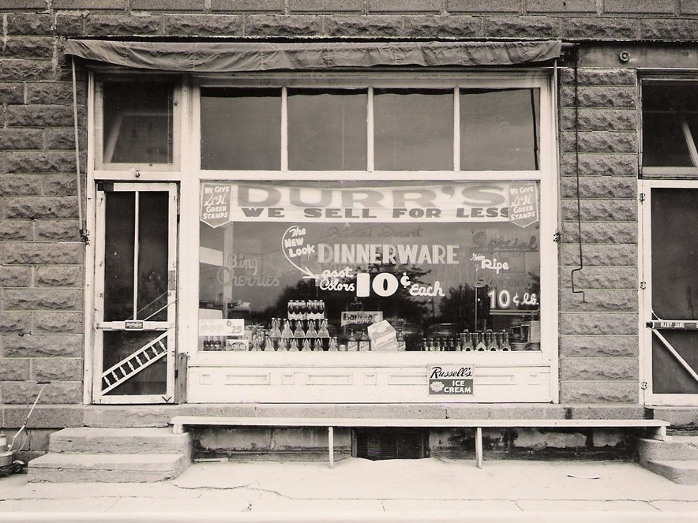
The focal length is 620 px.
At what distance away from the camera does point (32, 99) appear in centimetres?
715

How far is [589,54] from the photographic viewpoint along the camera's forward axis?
24.3 ft

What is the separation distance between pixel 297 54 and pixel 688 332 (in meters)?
5.72

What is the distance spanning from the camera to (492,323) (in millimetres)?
7617

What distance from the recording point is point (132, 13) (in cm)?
723

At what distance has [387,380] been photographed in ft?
24.1

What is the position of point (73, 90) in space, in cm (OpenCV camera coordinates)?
(-318, -197, 708)

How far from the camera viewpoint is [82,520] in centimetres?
540

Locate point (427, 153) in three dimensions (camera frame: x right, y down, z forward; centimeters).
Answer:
(96, -133, 758)

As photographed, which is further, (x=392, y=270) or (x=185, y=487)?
(x=392, y=270)

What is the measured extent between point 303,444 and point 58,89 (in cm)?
502

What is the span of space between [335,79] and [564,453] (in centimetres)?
521

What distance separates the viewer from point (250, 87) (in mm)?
7507

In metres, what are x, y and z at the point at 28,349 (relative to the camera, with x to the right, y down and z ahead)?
(-3.68, 1.01, 7.05)

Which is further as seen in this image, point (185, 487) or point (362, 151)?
point (362, 151)

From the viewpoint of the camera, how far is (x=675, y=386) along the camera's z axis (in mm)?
7504

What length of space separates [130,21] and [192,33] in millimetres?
722

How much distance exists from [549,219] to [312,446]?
3910 millimetres

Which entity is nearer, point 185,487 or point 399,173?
point 185,487

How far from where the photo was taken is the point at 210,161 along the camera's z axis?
24.5 feet

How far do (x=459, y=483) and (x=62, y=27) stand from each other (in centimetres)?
678
